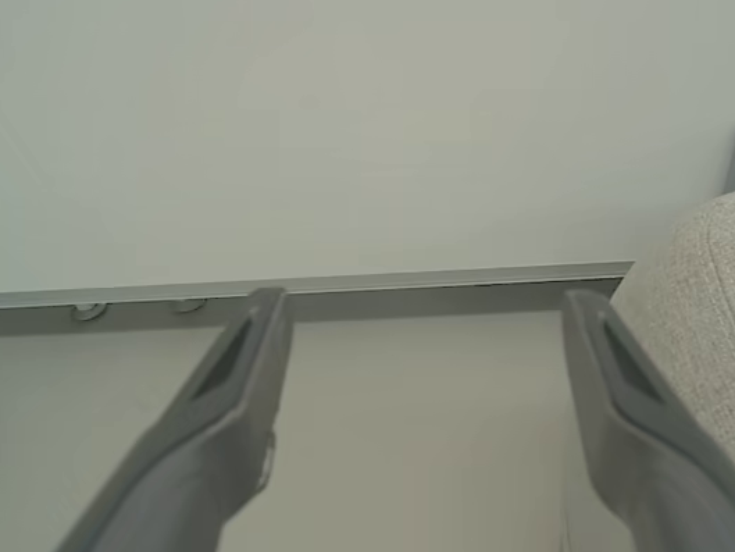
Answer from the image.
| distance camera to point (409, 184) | 23 in |
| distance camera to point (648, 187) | 23 in |
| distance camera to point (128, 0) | 20 in |
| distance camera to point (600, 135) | 22 in |
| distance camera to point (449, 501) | 22 in |
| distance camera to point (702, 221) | 12 in |
